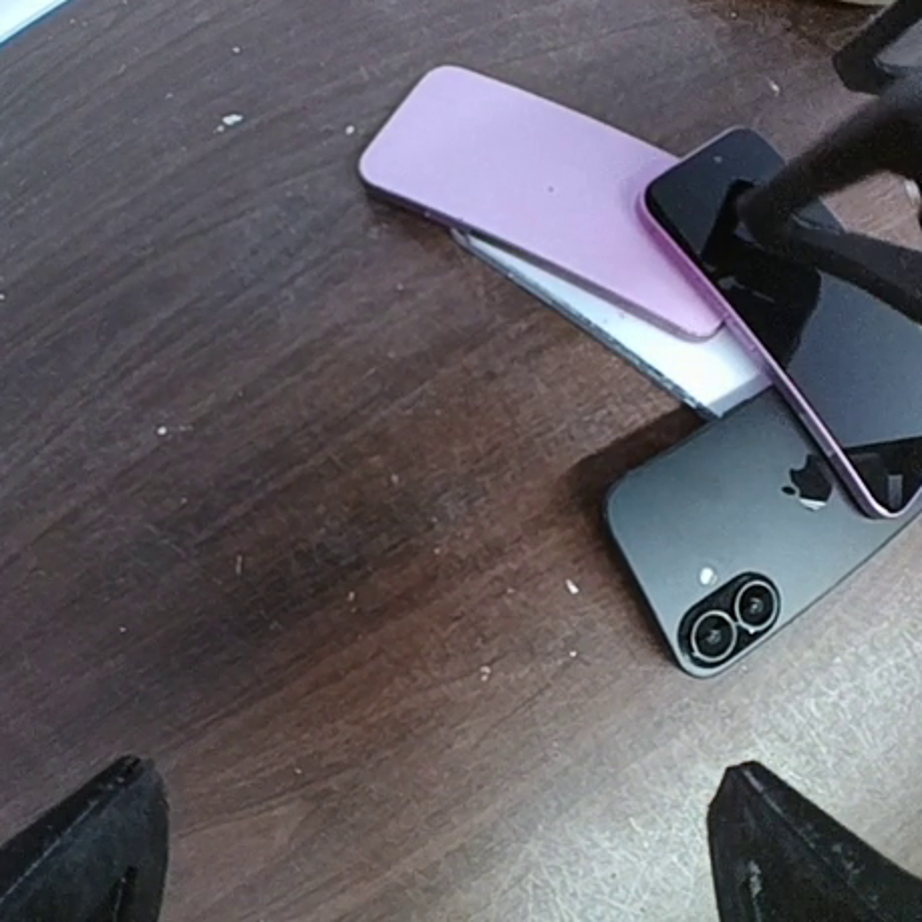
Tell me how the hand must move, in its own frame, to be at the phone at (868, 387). right 15.0cm / up 2.6cm / forward 13.4cm
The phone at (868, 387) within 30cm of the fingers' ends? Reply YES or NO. YES
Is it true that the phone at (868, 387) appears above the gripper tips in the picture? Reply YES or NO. YES
